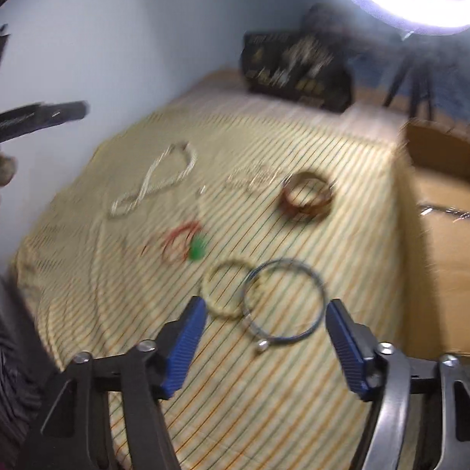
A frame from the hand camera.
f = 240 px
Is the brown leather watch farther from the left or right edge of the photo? left
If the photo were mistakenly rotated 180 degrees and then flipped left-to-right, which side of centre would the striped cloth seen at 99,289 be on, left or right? left
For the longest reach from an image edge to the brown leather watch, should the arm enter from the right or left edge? left
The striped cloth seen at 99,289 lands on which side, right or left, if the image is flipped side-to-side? right
